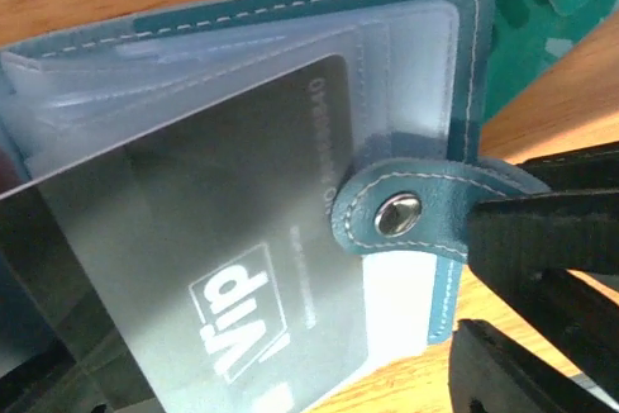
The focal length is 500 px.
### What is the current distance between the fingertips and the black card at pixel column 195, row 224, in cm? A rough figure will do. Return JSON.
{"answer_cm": 4}

